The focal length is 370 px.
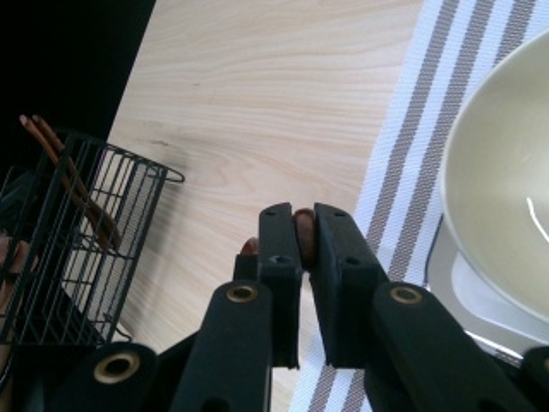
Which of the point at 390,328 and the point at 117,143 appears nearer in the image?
the point at 390,328

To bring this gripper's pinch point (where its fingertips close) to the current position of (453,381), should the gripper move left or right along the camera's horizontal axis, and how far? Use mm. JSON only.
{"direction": "right", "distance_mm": 19}

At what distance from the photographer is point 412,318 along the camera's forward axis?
0.211ft

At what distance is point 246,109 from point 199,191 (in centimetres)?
10.0

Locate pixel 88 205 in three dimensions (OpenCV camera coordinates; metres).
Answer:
(-0.193, -0.001, 0.380)

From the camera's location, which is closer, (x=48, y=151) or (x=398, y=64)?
(x=398, y=64)

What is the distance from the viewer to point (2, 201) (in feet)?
1.405

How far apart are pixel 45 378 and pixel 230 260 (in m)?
0.348

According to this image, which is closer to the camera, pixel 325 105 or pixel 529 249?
pixel 529 249

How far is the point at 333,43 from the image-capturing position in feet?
1.053

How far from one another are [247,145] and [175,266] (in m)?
0.151

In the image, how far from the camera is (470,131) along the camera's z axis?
0.163 metres

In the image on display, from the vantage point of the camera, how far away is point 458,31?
247 millimetres

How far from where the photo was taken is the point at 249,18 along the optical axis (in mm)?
418

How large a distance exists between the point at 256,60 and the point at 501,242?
30.6cm

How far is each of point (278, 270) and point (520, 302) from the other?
0.334 feet

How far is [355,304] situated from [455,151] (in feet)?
0.370

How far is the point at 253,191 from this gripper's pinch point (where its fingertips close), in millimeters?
233

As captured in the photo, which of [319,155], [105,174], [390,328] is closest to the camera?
[390,328]

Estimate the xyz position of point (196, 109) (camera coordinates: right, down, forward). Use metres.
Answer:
(-0.094, -0.117, 0.447)

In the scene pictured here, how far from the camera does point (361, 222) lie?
261 mm

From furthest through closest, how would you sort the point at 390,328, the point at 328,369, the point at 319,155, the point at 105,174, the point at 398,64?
the point at 105,174 > the point at 319,155 > the point at 398,64 > the point at 328,369 > the point at 390,328

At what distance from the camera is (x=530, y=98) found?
0.164m

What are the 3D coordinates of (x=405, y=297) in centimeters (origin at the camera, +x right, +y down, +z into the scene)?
(2.5, 1.7, 7.1)

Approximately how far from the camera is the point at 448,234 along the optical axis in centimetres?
20.6

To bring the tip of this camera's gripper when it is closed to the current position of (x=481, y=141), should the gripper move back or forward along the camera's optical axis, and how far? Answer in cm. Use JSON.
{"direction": "forward", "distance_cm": 5.3}

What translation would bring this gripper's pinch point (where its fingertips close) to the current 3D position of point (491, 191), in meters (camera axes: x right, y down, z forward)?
(0.092, -0.013, 0.056)
